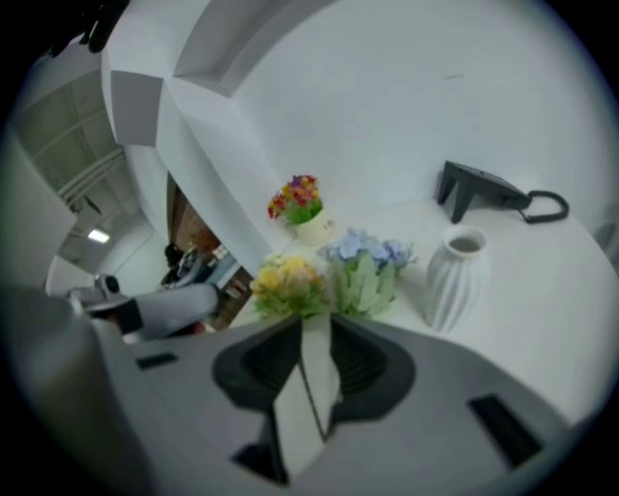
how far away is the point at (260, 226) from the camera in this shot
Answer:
0.440 m
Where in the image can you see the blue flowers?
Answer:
(368, 257)
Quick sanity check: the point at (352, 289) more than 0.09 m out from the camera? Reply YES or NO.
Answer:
YES
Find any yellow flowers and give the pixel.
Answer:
(288, 282)
